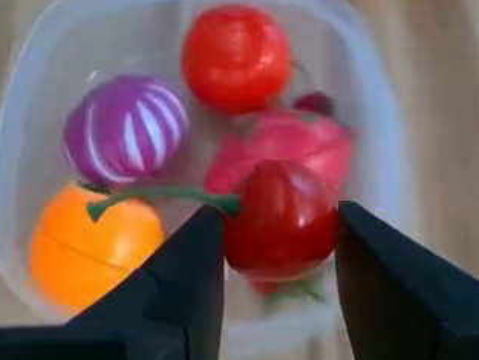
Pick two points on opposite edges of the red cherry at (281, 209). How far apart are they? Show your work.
Physical size ≈ 2.4 cm
Endpoints: (281, 161), (281, 281)
Size in pixels = 281 - 161 = 120 px
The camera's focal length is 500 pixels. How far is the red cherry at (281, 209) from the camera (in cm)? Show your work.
Distance from the camera = focal length · physical size / size in pixels = 500 · 2.4 / 120 = 10.0 cm
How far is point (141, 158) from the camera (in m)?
0.211
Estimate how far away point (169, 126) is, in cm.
21.7
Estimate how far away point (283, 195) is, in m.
0.098
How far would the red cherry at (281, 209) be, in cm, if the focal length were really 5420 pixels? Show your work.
Distance from the camera = focal length · physical size / size in pixels = 5420 · 2.4 / 120 = 108.4 cm
